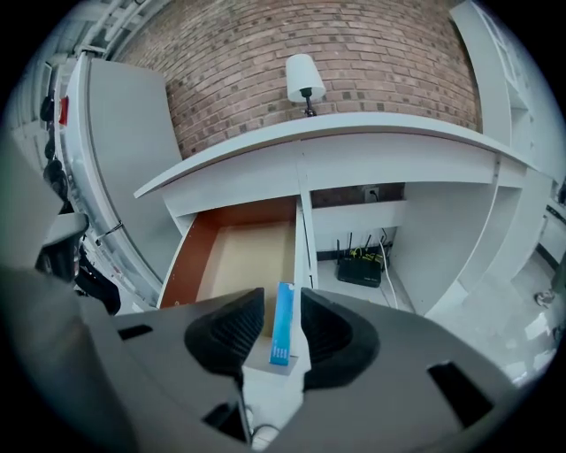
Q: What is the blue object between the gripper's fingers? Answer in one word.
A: Box
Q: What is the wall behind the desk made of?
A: Exposed brick
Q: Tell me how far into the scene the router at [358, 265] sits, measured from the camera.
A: around 73.2cm
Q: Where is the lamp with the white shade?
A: The lamp is on top of the white desk.
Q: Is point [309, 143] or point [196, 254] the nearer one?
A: point [309, 143]
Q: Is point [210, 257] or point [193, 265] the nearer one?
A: point [193, 265]
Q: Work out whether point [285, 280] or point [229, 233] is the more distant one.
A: point [229, 233]
